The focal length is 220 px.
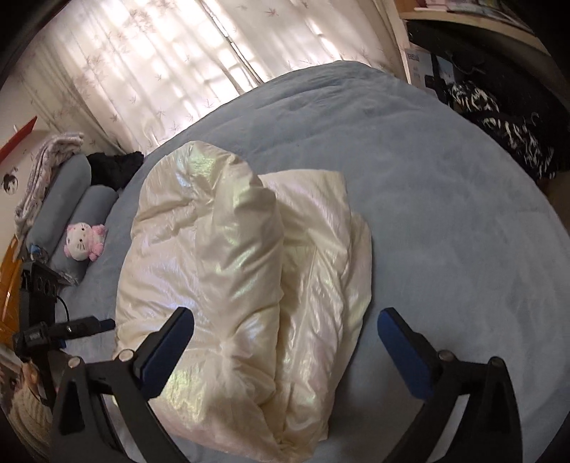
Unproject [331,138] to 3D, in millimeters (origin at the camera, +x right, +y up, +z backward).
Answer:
(95, 229, -427)

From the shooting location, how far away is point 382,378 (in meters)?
0.17

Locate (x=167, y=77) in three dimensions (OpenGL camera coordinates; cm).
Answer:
(-70.0, 98.7, -86.6)

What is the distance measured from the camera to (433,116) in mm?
352

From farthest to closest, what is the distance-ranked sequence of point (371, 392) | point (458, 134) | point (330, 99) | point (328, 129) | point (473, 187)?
point (330, 99) → point (328, 129) → point (458, 134) → point (473, 187) → point (371, 392)

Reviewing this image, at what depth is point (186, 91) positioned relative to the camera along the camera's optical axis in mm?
973

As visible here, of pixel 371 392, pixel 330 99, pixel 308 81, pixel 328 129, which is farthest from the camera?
pixel 308 81

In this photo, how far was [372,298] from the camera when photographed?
0.22 meters

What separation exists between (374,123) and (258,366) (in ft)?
1.62

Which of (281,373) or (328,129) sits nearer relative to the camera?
(281,373)

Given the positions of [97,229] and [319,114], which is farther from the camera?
[97,229]

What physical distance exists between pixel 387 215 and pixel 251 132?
1.652 feet

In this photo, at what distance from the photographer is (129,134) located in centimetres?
107.1

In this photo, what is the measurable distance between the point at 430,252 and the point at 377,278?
0.07 meters

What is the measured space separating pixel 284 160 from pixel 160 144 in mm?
1235

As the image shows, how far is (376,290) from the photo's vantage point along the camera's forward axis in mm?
227

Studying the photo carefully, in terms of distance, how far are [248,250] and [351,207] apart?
200 millimetres

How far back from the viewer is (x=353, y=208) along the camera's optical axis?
0.30 m

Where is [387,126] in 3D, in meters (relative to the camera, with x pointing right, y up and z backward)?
(0.212, 0.254, -0.385)

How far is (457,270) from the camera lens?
19.6 centimetres

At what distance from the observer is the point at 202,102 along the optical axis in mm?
1050

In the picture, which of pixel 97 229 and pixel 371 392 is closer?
pixel 371 392

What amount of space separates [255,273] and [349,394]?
15.3cm
